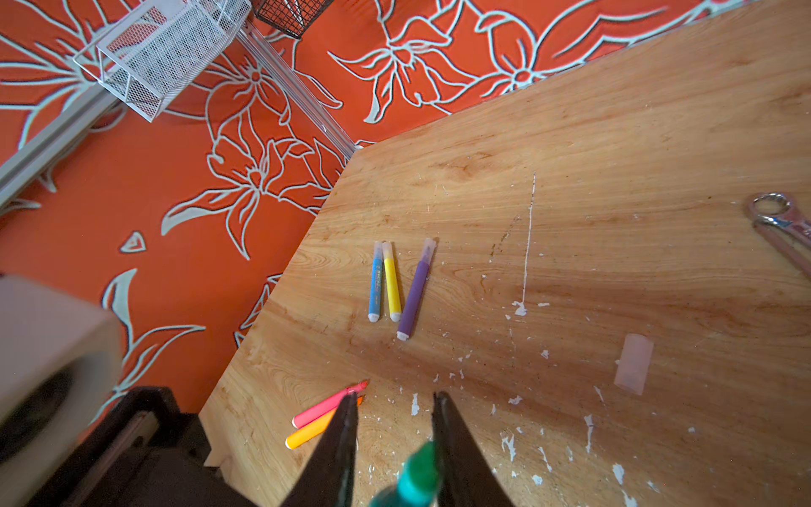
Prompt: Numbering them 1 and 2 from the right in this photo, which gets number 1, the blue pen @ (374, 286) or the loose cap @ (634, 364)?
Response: the loose cap

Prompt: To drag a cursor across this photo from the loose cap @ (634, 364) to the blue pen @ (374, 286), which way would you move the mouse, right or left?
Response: left

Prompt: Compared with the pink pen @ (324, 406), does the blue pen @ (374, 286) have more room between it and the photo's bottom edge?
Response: yes

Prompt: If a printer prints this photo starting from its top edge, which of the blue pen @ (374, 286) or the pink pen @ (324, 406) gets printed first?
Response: the blue pen

